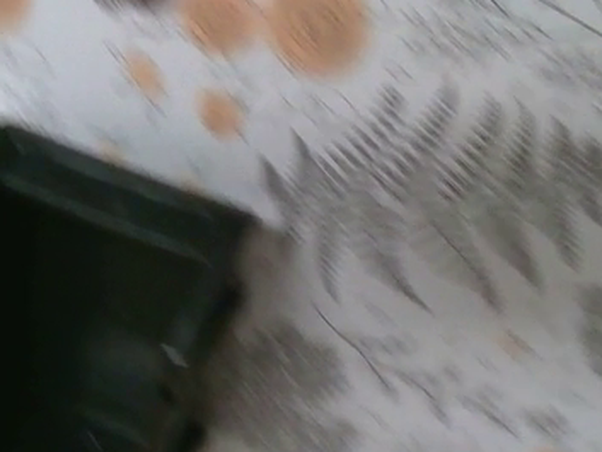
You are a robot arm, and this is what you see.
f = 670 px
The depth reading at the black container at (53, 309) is 14 in.
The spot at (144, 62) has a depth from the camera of 11 in.
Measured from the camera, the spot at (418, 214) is 11 in away.
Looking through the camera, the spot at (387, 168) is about 11 in away.
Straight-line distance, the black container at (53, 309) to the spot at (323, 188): 6 in.
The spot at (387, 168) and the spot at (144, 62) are 4 in apart.
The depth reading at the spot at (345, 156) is 11 in.
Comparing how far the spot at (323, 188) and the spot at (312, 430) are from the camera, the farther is the spot at (312, 430).
